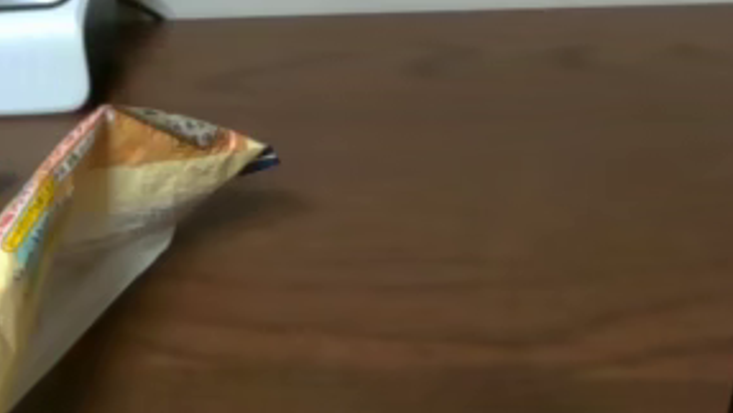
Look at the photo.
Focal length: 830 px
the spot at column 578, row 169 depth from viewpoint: 430 mm.
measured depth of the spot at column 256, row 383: 322 mm.
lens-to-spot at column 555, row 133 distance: 459 mm.
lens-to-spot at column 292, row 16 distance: 610 mm.
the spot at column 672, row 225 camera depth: 391 mm.
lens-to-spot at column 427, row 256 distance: 380 mm.
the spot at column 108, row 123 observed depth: 312 mm.
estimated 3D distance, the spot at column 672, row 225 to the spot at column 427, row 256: 113 mm.
